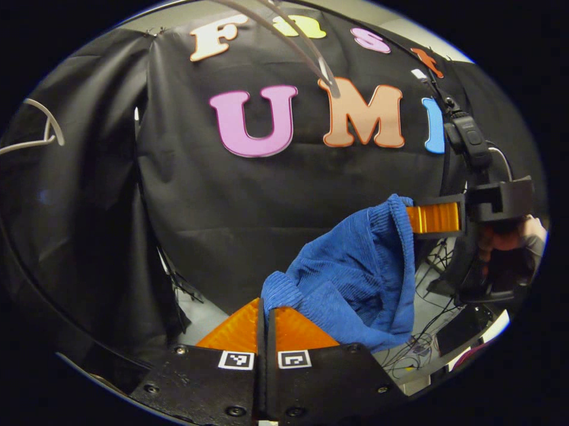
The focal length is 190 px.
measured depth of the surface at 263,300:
12.6 centimetres
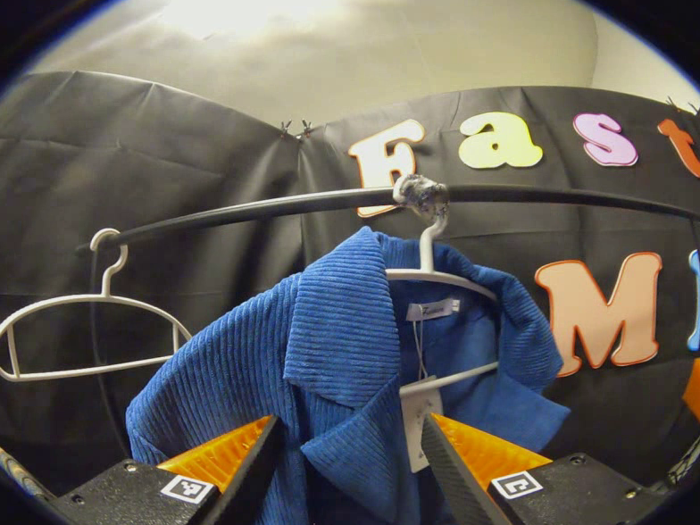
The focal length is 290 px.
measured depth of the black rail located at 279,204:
23.0 centimetres
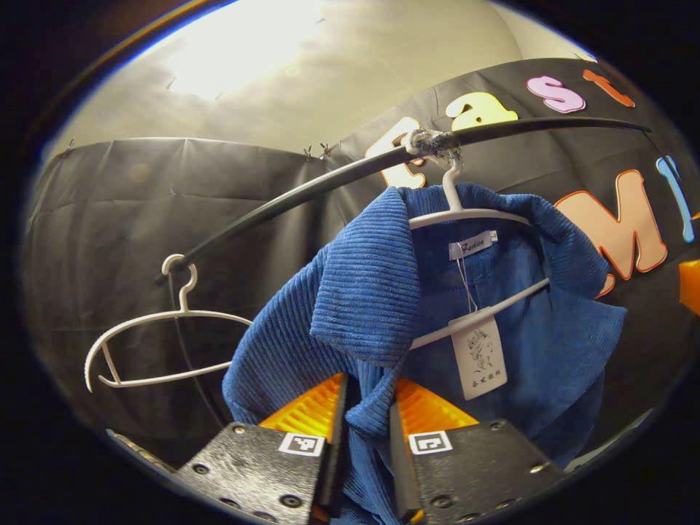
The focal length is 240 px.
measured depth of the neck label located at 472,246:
15.3 centimetres
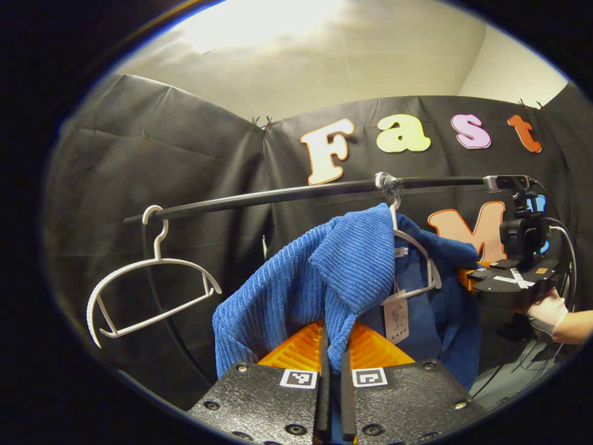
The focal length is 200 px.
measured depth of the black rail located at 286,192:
24.2 centimetres
